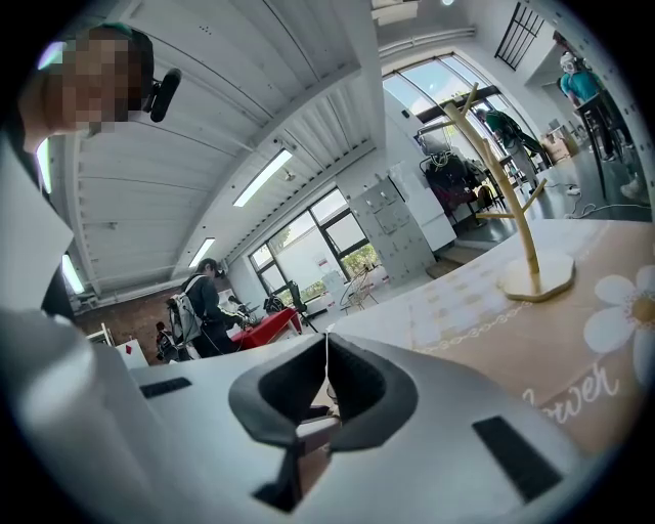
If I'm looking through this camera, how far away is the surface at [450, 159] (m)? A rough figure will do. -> 1.8
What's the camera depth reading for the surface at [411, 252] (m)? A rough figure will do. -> 2.5
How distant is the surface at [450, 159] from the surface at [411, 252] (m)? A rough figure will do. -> 1.7
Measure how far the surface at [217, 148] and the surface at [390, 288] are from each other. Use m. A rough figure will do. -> 3.5
